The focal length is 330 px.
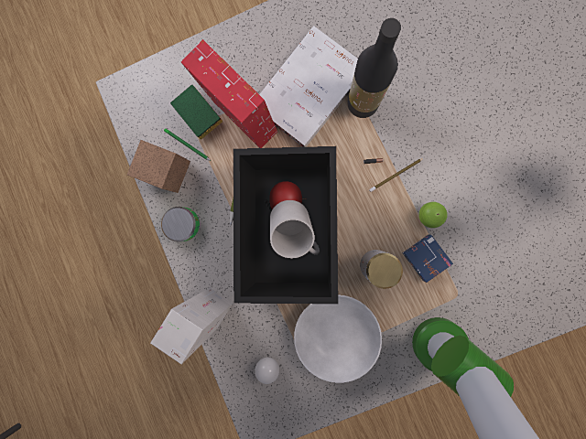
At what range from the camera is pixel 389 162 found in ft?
2.608

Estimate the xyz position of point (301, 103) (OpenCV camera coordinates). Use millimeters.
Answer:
(20, -273, 783)

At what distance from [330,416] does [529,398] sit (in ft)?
3.571

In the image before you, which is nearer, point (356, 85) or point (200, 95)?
point (356, 85)

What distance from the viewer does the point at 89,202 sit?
1.524m

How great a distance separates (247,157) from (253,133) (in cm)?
6.0

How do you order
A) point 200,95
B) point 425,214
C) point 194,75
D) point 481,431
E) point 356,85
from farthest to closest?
point 200,95
point 425,214
point 356,85
point 194,75
point 481,431

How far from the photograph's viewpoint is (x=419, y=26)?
31.44 inches

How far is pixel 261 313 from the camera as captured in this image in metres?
0.808

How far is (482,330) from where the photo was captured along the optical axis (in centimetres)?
77.0

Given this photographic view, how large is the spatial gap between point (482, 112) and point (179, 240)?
77.9 centimetres

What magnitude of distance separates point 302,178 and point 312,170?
31 mm

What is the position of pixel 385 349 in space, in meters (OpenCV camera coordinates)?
(0.217, 0.308, 0.785)

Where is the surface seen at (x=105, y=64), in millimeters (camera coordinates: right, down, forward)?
(-864, -716, 1535)

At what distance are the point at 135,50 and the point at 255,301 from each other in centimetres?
144.3

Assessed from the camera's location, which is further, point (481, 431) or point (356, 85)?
point (356, 85)

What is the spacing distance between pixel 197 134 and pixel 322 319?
21.11 inches

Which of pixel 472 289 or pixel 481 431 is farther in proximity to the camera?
pixel 472 289

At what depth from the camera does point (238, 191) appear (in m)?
0.646

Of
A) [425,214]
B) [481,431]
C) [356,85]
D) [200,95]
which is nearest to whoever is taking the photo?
[481,431]

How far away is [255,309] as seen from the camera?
80.9cm

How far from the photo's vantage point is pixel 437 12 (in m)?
0.797

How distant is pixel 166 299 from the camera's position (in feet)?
4.876
